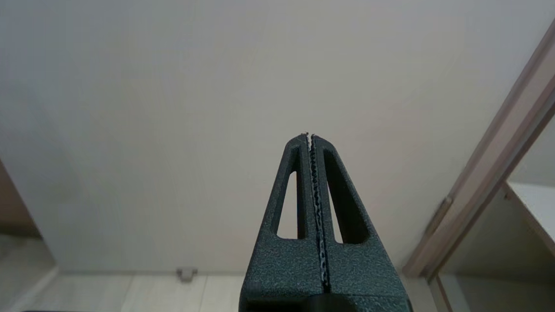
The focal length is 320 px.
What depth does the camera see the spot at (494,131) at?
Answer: 57 cm or so.
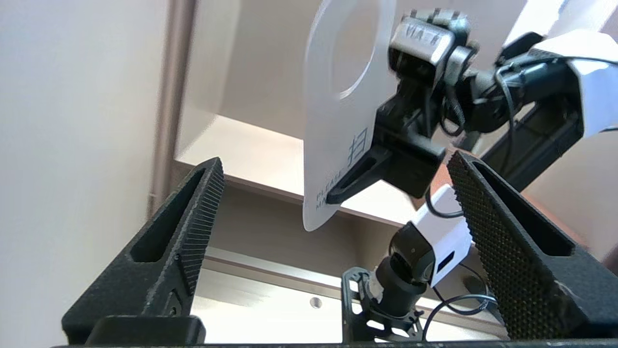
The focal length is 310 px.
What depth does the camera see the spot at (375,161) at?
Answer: 28 cm or so.
